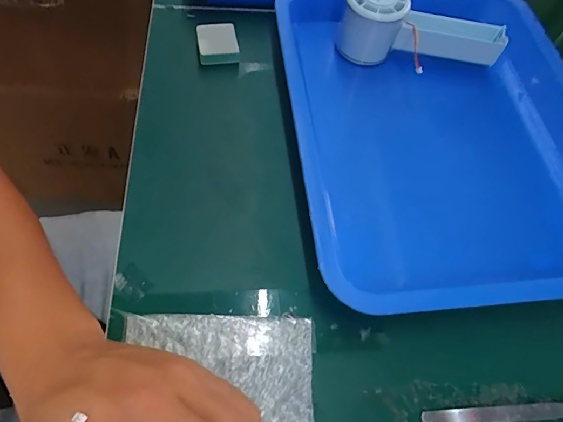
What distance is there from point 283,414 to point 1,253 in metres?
0.206

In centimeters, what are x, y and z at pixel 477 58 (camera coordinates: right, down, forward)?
(18.7, -14.7, 40.0)

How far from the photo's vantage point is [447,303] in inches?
10.73

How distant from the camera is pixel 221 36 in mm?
390

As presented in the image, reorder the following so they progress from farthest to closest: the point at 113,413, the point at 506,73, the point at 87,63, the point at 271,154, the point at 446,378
the point at 87,63 > the point at 506,73 > the point at 271,154 > the point at 446,378 > the point at 113,413

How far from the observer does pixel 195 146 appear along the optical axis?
37.3cm

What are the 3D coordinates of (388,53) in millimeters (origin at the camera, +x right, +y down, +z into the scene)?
(104, -153, 403)

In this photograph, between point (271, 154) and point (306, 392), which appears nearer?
point (306, 392)

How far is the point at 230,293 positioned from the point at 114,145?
70.3 cm

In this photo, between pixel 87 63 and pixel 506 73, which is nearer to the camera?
pixel 506 73

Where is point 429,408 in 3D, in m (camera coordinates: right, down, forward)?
(0.095, 0.126, 0.274)

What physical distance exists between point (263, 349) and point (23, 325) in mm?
147

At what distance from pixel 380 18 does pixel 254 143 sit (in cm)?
15.6

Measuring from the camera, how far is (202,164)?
0.352 m

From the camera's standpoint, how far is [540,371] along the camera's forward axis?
0.290 metres

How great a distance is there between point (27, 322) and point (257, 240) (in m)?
0.157

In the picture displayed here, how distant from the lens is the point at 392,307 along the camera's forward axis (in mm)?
268

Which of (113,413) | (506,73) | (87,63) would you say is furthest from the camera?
(87,63)

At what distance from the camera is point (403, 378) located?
0.917ft

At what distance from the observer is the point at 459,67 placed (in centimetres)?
41.0

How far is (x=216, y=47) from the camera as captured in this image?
384mm

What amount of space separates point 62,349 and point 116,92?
2.036 ft
